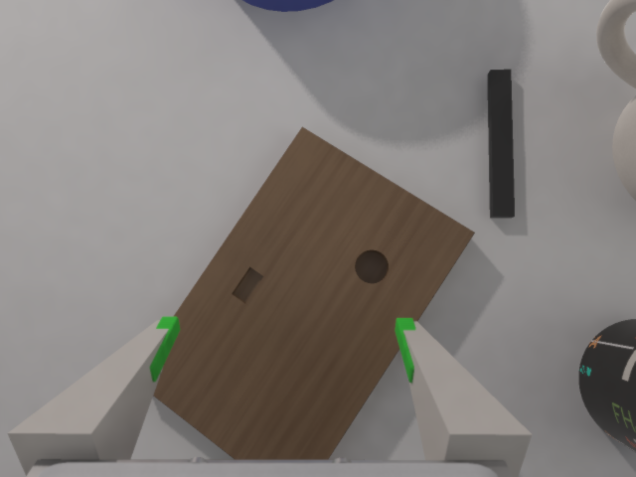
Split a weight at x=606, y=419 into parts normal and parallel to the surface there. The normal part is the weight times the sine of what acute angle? 2°
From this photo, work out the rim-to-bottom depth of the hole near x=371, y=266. 1.0 cm
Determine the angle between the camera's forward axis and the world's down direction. 9°
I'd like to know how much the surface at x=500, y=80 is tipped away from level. 0°
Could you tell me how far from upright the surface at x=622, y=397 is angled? 2°
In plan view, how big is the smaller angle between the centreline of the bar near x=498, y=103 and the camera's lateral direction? 88°
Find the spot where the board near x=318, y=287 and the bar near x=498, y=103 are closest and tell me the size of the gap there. 1.3 cm
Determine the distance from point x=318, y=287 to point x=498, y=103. 12.3 cm
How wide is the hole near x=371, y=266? 1.5 cm
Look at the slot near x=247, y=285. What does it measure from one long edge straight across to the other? 0.8 cm
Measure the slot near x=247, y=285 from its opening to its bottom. 0.4 cm
